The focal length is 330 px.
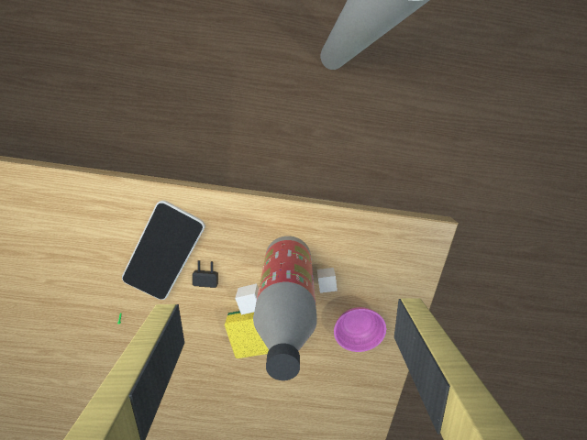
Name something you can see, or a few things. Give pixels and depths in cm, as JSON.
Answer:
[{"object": "bowl", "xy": [359, 329], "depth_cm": 52.5}, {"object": "phone", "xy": [162, 249], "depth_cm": 47.4}, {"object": "bottle", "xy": [285, 305], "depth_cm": 32.4}, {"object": "charger", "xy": [204, 277], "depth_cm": 48.3}, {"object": "block", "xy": [326, 280], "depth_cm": 47.0}]

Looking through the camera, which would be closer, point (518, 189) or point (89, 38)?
point (89, 38)

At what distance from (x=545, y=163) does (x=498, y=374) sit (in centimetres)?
105.7

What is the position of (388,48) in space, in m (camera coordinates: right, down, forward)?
(0.329, -0.597, 1.130)

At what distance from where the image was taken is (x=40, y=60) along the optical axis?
115.0cm

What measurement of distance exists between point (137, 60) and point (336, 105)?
2.376ft

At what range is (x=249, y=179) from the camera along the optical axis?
1.292 meters

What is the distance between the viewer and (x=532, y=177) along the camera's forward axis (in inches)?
50.51

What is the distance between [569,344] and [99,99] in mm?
2312

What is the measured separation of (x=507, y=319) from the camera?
151.4 centimetres

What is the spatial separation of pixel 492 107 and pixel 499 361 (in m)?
1.214

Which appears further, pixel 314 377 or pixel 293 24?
pixel 293 24

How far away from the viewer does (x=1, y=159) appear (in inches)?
17.72

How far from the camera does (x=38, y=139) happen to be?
124.5 centimetres

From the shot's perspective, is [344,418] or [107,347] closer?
[107,347]

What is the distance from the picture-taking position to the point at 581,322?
4.976 ft

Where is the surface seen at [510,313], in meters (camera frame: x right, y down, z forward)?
(1.001, 0.429, 1.502)

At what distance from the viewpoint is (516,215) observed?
1338 mm
